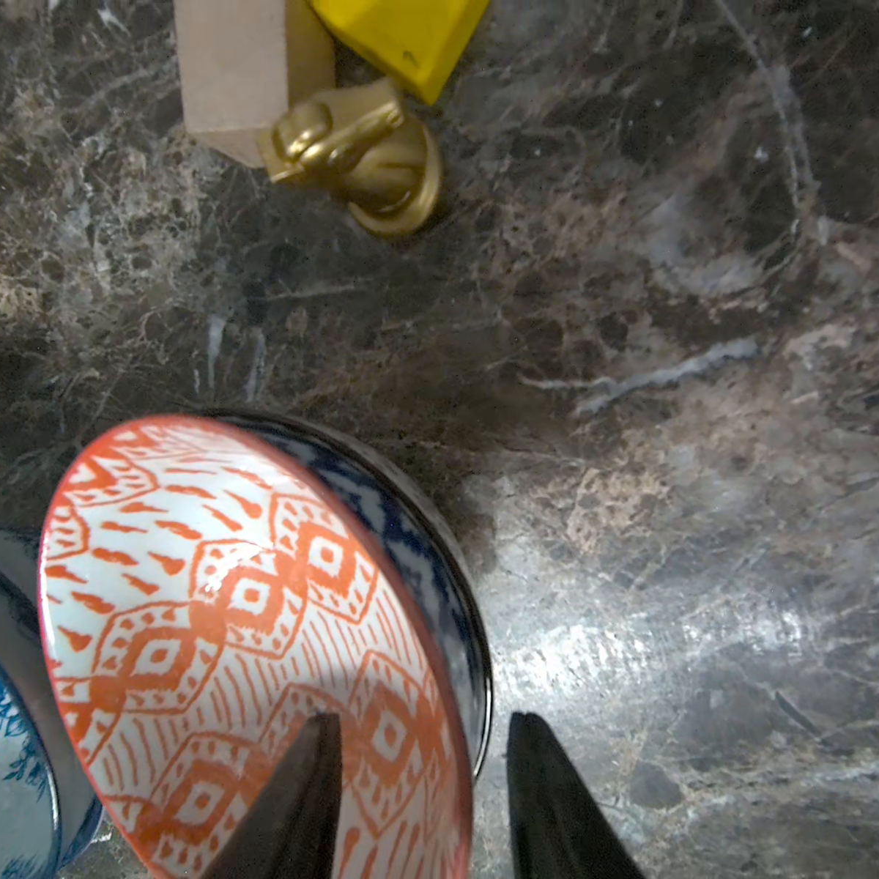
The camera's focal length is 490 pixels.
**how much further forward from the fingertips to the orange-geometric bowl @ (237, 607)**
That'd be 42 millimetres.

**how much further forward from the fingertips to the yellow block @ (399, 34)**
That'd be 92 millimetres.

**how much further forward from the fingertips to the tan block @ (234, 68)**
That'd be 84 millimetres.

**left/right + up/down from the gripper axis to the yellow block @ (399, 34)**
Go 6 millimetres left and 120 millimetres up.

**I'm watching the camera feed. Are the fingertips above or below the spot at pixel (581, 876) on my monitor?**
In the image, the fingertips are above the spot at pixel (581, 876).

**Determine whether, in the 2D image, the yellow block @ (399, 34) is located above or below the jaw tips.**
The yellow block @ (399, 34) appears above the jaw tips in the 2D image.

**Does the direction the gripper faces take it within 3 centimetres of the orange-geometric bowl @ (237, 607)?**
No.

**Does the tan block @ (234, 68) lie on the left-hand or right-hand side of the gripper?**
left

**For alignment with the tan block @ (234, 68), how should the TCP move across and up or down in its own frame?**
It's 46 millimetres left and 112 millimetres up.

